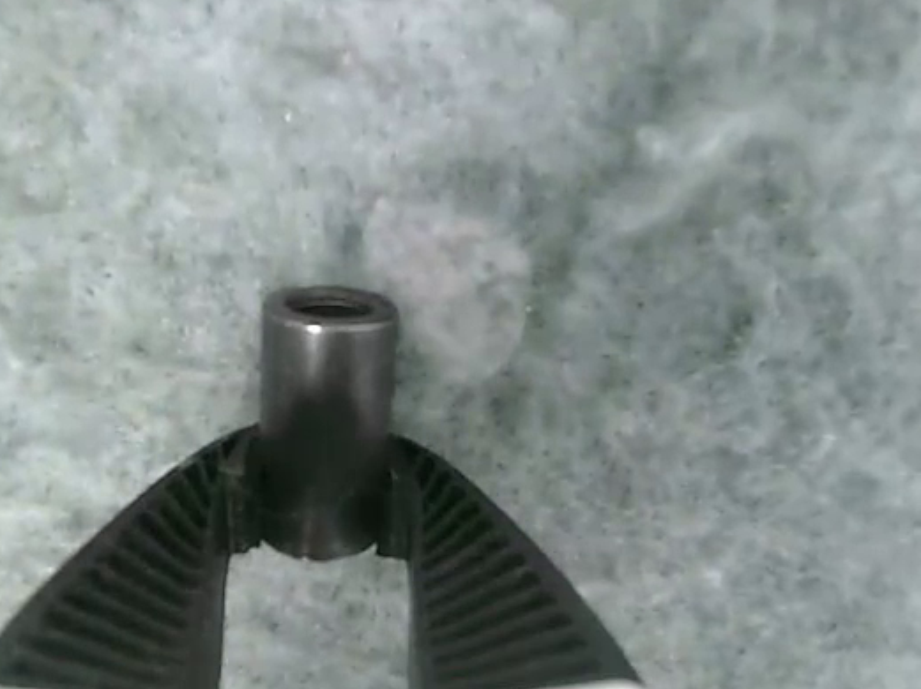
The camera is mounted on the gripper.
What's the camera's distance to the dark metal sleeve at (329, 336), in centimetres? 10.8 centimetres
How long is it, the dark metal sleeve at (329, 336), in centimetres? 4.1 centimetres
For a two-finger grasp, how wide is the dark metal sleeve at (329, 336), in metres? 0.019 metres
